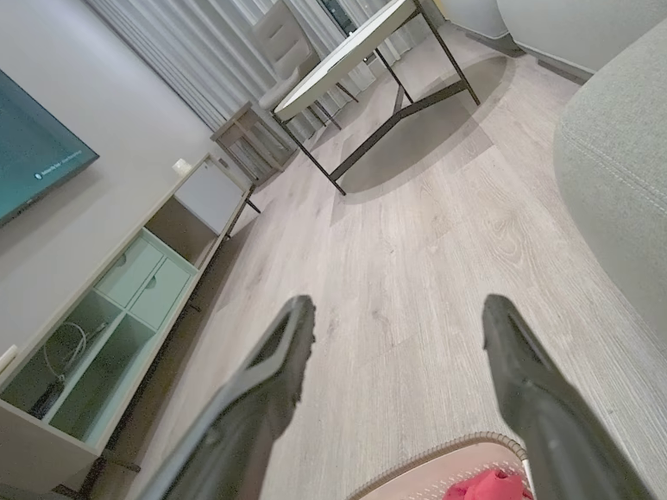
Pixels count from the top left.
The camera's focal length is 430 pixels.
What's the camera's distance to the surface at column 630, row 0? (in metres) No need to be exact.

The camera sees the surface at column 630, row 0 at a depth of 0.6 m.

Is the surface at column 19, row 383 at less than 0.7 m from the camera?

Nope.

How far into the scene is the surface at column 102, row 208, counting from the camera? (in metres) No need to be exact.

The surface at column 102, row 208 sits 2.7 m from the camera.

